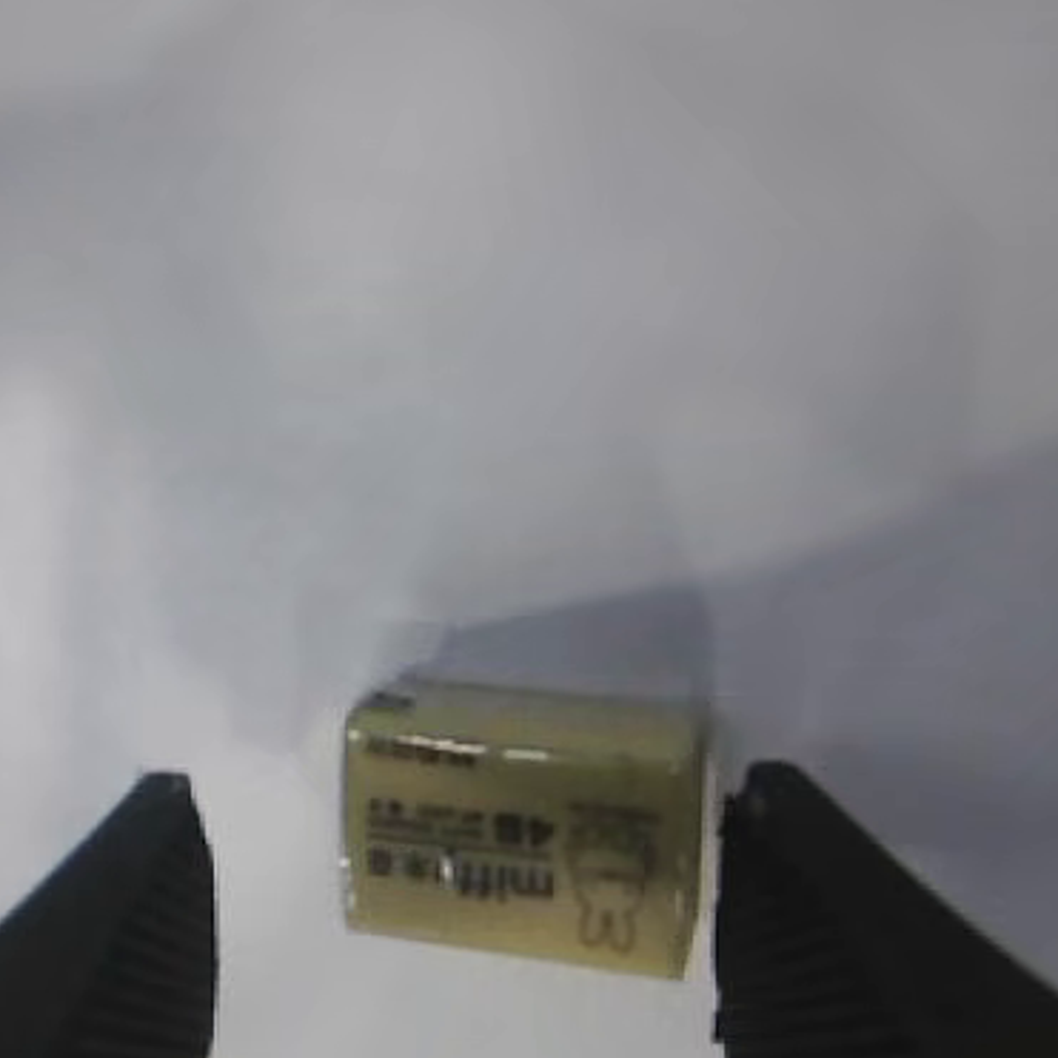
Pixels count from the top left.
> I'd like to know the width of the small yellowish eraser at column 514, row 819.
2.8 cm
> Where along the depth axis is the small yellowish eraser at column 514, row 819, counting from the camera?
11.0 cm
